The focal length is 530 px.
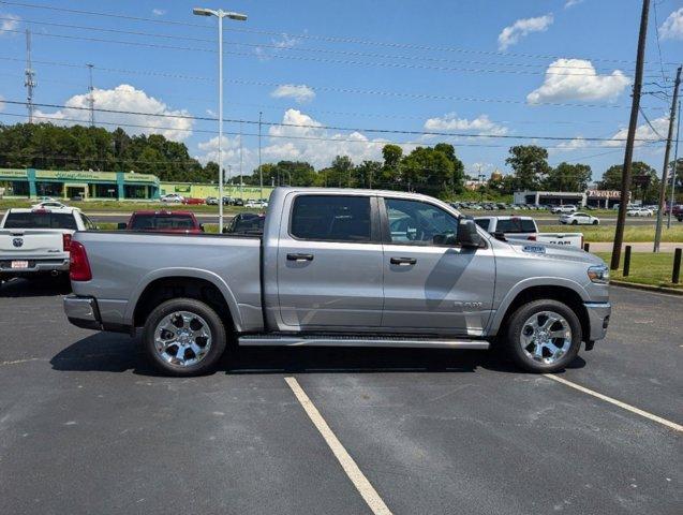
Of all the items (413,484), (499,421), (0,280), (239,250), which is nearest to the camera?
(413,484)

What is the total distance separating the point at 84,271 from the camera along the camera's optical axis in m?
5.18

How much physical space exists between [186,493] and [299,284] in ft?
7.76

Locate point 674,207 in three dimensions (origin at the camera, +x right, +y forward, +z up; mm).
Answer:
(47240, 75125, 7063)

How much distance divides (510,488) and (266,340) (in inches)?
105

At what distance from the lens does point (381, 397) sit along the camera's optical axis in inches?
193

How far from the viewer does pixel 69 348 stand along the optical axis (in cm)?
638

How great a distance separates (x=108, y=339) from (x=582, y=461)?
5.62 metres

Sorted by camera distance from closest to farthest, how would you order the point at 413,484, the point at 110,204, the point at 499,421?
the point at 413,484 < the point at 499,421 < the point at 110,204

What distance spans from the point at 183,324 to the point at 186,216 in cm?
790

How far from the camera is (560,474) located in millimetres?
3545

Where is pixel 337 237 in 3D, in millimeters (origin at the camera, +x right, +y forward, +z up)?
(-43, 5316, 199)

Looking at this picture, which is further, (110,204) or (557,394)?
(110,204)

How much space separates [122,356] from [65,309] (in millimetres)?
1035

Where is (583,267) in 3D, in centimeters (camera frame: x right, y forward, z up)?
(255, 559, -11)

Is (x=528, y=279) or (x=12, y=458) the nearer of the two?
(x=12, y=458)

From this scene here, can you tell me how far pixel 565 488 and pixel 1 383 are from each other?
5.00m

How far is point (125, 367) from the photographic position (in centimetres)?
567

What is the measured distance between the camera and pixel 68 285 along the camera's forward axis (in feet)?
37.1

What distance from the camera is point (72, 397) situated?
15.6 feet

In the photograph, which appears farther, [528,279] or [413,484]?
[528,279]

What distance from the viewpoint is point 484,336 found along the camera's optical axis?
552cm

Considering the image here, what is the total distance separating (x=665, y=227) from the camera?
145ft
